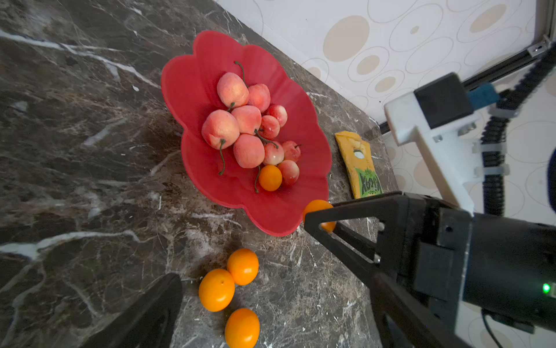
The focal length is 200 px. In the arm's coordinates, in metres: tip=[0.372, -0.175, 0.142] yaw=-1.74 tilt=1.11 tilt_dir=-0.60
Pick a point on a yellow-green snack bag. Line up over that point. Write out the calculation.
Yellow-green snack bag: pixel (354, 148)
Going straight down, the gripper lands at: (186, 283)
Offset right in the image ≈ 0.336 m
Offset up in the image ≈ 0.274 m
Image right, in the arm's axes = (cos(yaw), sin(yaw)) = (cos(-1.74), sin(-1.74)) = (-0.168, -0.986)
Image up, in the arm's axes = (-sin(yaw), cos(yaw)) = (0.986, -0.168)
Move = offset right × image right + offset up × image up = 0.336 × (-0.168, -0.986) + 0.274 × (0.986, -0.168) = (0.214, -0.377) m
Goal = tip + move = (0.372, -0.175) + (0.214, -0.377) = (0.586, -0.552) m
Length of the move = √(0.214² + (-0.377)²) = 0.434 m
Lined up already (within 0.02 m)? 0.434 ≥ 0.02, so no
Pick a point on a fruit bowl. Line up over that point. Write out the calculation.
Fruit bowl: pixel (192, 74)
Going straight down, the gripper lands at: (186, 283)
Offset right in the image ≈ -0.048 m (measured in the arm's xy plane; from this camera angle, the point appears right of the landing spot)
Offset up in the image ≈ 0.190 m
Image right, in the arm's axes = (cos(yaw), sin(yaw)) = (cos(-1.74), sin(-1.74)) = (-0.168, -0.986)
Image up, in the arm's axes = (-sin(yaw), cos(yaw)) = (0.986, -0.168)
Move = offset right × image right + offset up × image up = -0.048 × (-0.168, -0.986) + 0.190 × (0.986, -0.168) = (0.195, 0.015) m
Goal = tip + move = (0.372, -0.175) + (0.195, 0.015) = (0.567, -0.160) m
Length of the move = √(0.195² + 0.015²) = 0.196 m
Lined up already (within 0.02 m)? 0.196 ≥ 0.02, so no
